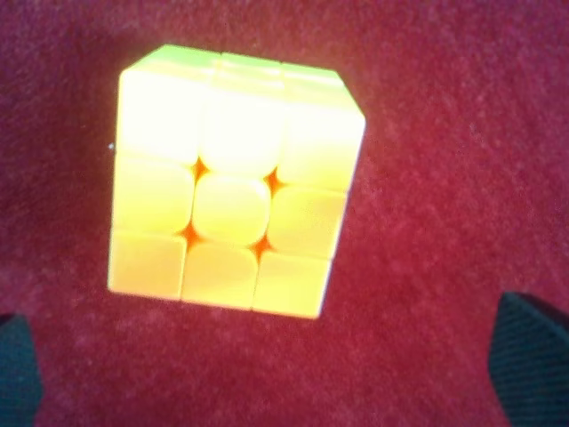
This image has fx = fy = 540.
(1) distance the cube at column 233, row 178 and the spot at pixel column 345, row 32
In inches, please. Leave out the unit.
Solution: 2.8
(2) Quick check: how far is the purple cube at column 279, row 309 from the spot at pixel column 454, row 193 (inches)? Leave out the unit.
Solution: No purple cube in view.
